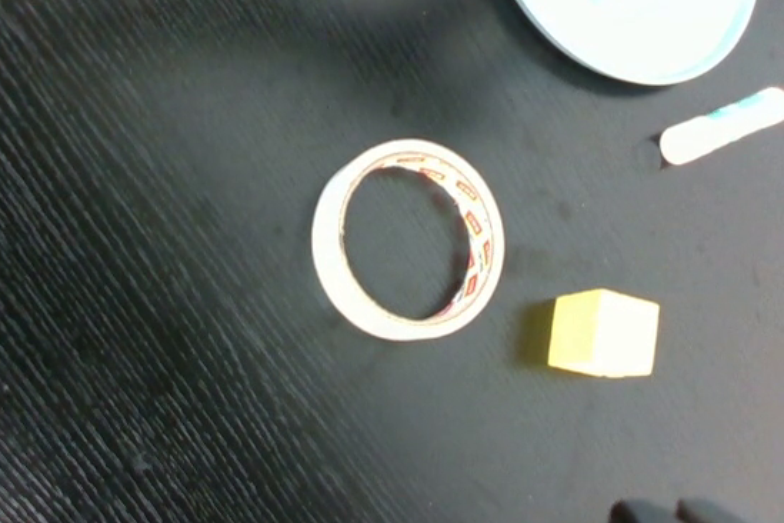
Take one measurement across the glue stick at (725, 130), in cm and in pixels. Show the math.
True size ~ 2.2 cm
Endpoints: (717, 109), (730, 142)
Size in the image = sqrt((730 - 717)**2 + (142 - 109)**2) = 35 px
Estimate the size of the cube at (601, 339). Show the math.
True size ~ 4.6 cm
Endpoints: (597, 377), (608, 290)
Size in the image = sqrt((608 - 597)**2 + (377 - 290)**2) = 88 px
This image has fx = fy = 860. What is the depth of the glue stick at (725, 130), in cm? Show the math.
Distance = focal length * true size / size in the image = 860 * 2.2 / 35 = 54.1 cm
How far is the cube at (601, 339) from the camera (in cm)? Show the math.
Distance = focal length * true size / size in the image = 860 * 4.6 / 88 = 45.0 cm
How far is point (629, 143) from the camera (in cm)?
51.6
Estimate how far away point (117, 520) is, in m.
0.384
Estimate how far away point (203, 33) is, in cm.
41.8
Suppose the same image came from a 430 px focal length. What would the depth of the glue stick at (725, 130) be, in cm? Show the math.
Distance = focal length * true size / size in the image = 430 * 2.2 / 35 = 27.0 cm
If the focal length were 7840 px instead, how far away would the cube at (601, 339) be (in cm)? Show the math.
Distance = focal length * true size / size in the image = 7840 * 4.6 / 88 = 409.8 cm
